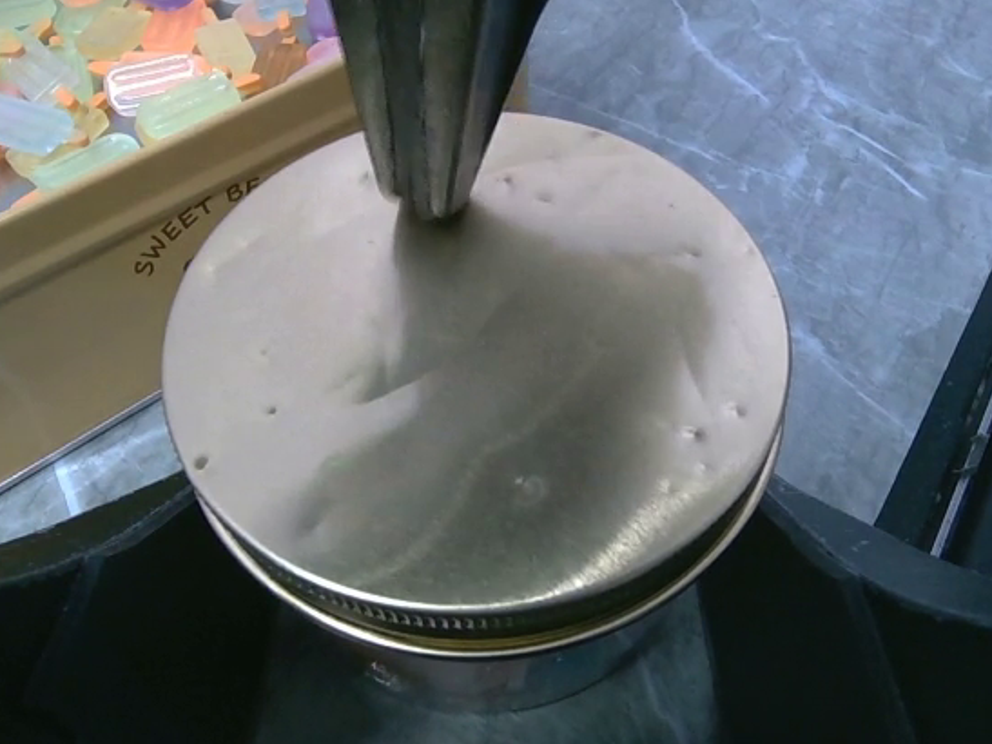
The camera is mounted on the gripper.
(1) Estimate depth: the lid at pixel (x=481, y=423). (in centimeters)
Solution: 8.2 centimeters
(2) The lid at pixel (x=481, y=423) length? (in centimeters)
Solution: 7.6 centimeters
